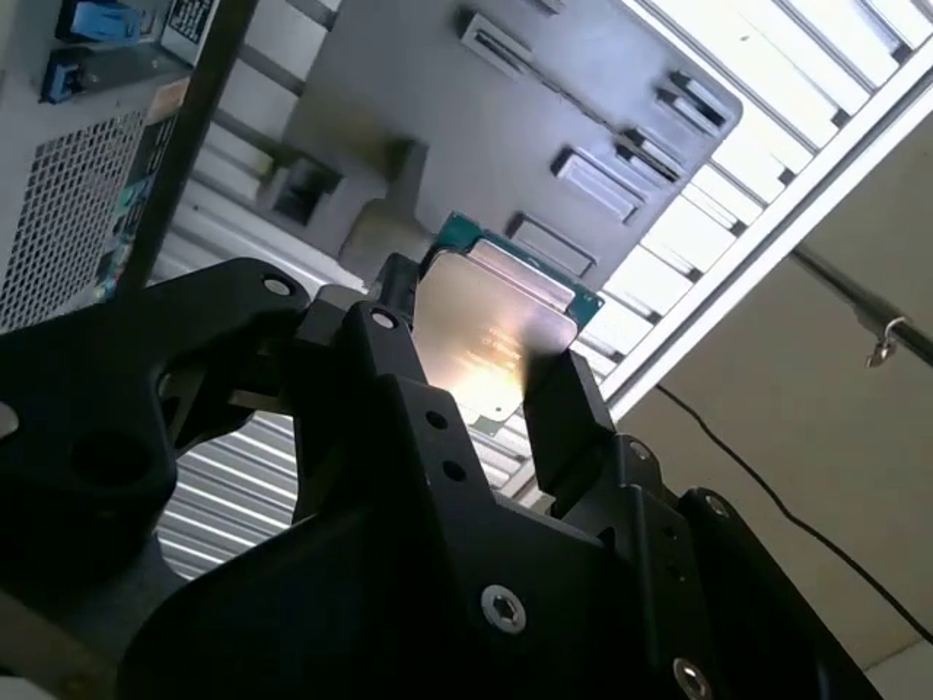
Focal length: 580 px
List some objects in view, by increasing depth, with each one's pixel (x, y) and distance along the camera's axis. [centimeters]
black metal rod: [232, 19]; 29.4 cm
gray plastic tray: [566, 130]; 33.2 cm
black metal rod: [873, 312]; 53.0 cm

